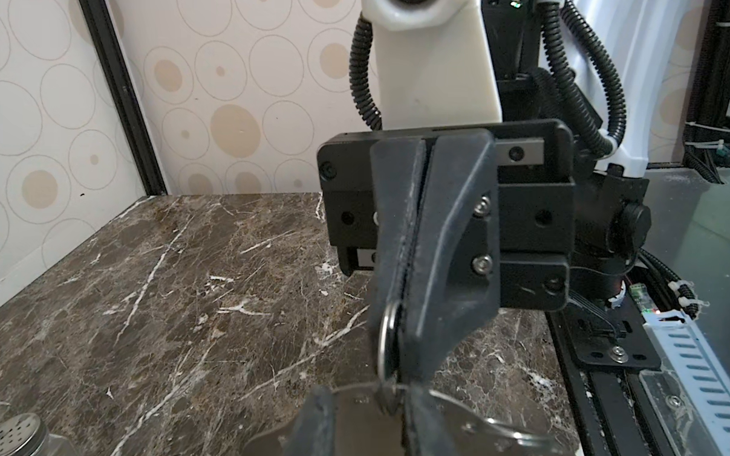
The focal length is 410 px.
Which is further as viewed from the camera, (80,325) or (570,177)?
(80,325)

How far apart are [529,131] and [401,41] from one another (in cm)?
6.1

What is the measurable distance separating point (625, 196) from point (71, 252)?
80.9cm

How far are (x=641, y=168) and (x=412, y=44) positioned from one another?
30.6 cm

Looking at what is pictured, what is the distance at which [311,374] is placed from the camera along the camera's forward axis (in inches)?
16.58

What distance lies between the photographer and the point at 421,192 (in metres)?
0.132

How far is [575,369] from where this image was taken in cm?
39.0

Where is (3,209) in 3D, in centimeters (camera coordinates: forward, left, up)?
(60.3, 53.8, 2.9)

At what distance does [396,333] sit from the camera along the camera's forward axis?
102 millimetres

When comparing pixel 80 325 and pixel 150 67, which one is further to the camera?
pixel 150 67

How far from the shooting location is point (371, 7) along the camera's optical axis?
12.8 cm

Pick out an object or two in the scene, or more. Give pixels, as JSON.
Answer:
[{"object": "thin metal ring", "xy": [383, 338]}]

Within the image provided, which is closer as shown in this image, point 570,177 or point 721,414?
point 570,177

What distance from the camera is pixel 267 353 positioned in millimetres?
449

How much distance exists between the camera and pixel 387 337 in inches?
3.96

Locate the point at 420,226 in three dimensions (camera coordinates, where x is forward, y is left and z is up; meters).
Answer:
(0.118, -0.016, 0.001)

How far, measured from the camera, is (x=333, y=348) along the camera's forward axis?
44.4 centimetres

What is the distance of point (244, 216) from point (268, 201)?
0.053 metres
